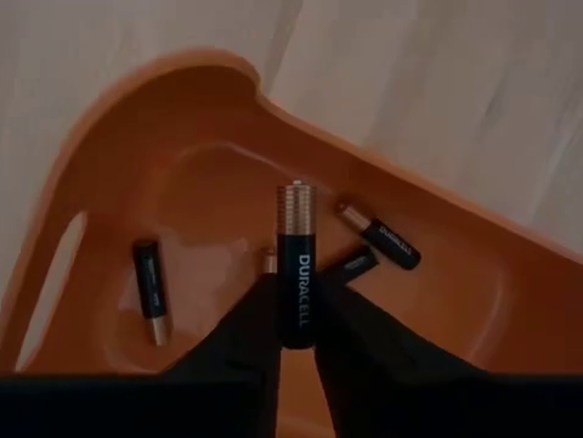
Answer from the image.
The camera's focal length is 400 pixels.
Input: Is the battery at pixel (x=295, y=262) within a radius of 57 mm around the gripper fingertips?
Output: Yes
